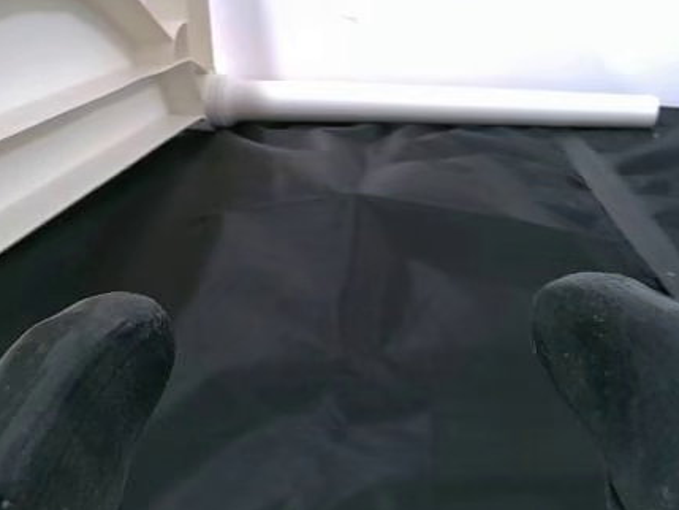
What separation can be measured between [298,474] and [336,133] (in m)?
0.35

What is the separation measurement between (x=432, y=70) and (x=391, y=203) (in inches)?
11.22

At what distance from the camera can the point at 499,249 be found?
0.34m

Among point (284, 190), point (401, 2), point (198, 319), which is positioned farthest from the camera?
point (401, 2)

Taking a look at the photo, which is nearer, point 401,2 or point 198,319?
point 198,319

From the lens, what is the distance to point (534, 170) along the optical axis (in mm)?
453

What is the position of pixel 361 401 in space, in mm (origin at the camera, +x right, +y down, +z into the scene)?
(8, 57, 251)

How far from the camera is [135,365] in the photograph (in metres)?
0.09

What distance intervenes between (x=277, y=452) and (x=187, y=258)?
5.41 inches

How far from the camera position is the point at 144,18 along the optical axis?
1.521 ft

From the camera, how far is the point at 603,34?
580 millimetres

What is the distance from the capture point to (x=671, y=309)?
0.08 meters

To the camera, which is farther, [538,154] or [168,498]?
[538,154]

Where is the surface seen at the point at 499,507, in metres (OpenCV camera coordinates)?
(0.052, 0.084, 0.216)

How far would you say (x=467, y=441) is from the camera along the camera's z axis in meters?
0.24

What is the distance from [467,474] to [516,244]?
0.15 m

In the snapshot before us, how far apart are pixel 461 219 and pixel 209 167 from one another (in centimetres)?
17.7

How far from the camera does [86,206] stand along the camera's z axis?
396 millimetres

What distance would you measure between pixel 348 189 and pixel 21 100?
0.20 metres

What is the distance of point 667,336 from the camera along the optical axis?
0.255 ft

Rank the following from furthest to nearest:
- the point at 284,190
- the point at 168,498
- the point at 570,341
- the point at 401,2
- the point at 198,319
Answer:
1. the point at 401,2
2. the point at 284,190
3. the point at 198,319
4. the point at 168,498
5. the point at 570,341

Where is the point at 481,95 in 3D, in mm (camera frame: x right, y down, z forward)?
(125, -141, 574)

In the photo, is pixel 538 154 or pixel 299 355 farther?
pixel 538 154
